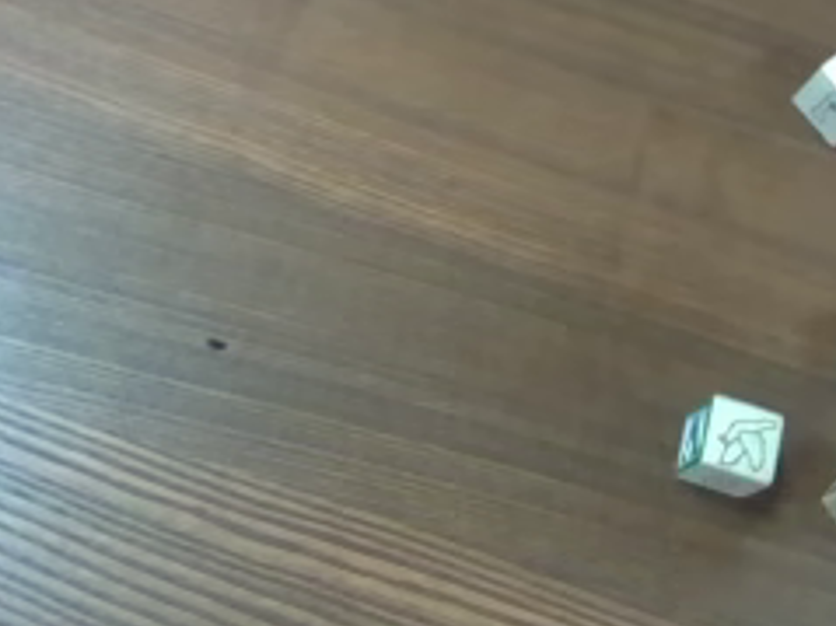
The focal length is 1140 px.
width of the bird cube at (x=729, y=438)	3.7 centimeters.
the bird cube at (x=729, y=438) depth value	44.0 centimeters.
